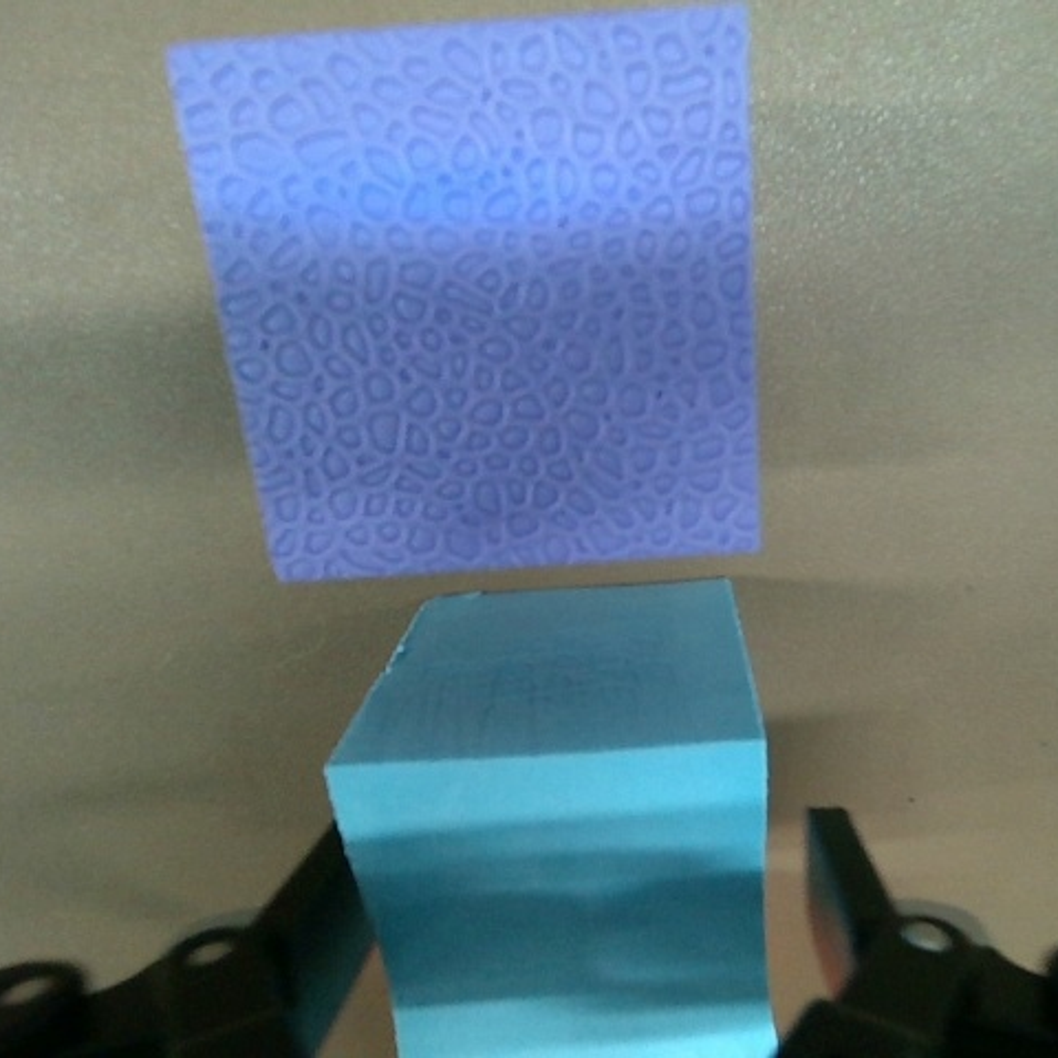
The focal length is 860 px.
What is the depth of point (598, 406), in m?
0.159
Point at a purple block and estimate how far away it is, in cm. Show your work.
Position in the image: (477, 230)
Opposite edges: (222, 313), (749, 277)
Apparent size = √((749 − 222)² + (313 − 277)²) = 528 px
Actual size ≈ 9.5 cm
Distance from the camera = focal length × actual size / apparent size = 860 × 9.5 / 528 = 15.5 cm
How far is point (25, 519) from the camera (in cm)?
16.4
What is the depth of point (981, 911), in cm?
19.7
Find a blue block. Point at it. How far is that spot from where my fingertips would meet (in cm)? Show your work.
Where the fingertips would meet: at (595, 842), depth ≈ 16.4 cm
Blue block: at (549, 765), depth ≈ 11.7 cm
Forward = object depth − fingertip depth = 11.7 − 16.4 = -4.7 cm
Right of the fingertips ≈ -0.3 cm
Down from the fingertips ≈ -2.8 cm
Straight-line distance = √(forward² + right² + down²) = √((-4.7)² + (-0.3)² + (-2.8)²) = 5.5 cm
